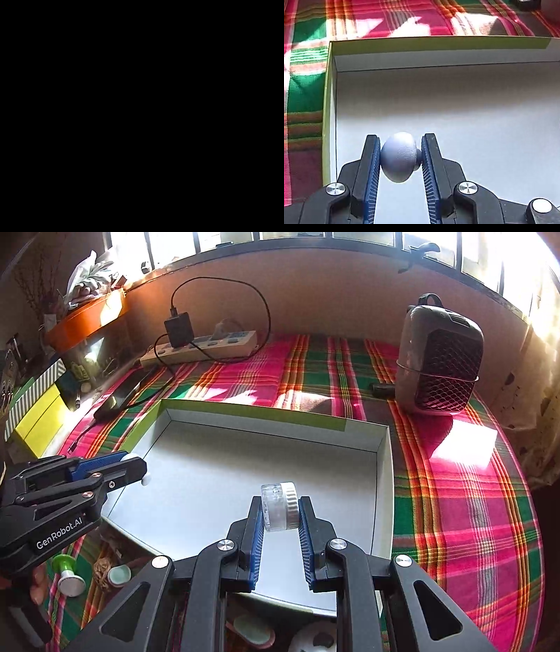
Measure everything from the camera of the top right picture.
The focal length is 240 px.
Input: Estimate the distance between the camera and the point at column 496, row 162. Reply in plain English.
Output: Roughly 17 centimeters.
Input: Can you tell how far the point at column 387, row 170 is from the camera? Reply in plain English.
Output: Somewhere near 11 centimeters.
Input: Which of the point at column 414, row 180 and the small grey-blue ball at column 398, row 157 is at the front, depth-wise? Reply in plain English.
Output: The small grey-blue ball at column 398, row 157.
